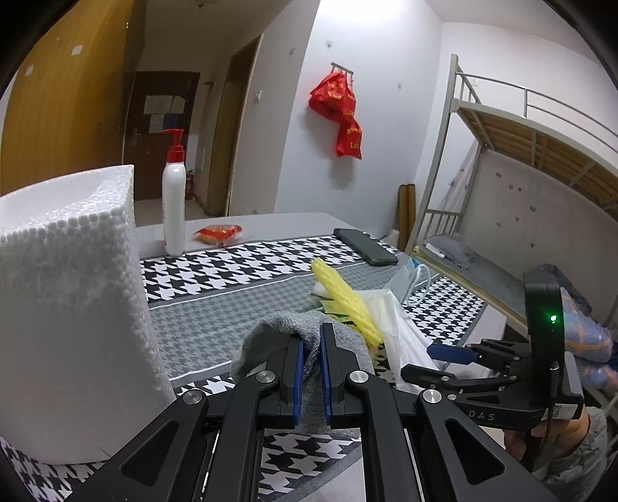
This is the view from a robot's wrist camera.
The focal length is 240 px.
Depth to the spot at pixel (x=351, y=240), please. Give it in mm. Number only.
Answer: 513
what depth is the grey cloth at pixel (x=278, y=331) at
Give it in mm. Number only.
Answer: 110
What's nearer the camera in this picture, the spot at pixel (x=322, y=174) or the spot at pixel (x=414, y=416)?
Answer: spot at pixel (x=414, y=416)
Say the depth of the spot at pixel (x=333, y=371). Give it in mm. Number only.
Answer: 82
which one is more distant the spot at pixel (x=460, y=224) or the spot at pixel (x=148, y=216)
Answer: spot at pixel (x=148, y=216)
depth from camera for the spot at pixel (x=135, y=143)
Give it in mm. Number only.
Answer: 2407
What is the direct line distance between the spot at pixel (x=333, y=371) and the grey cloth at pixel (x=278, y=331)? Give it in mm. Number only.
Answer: 37
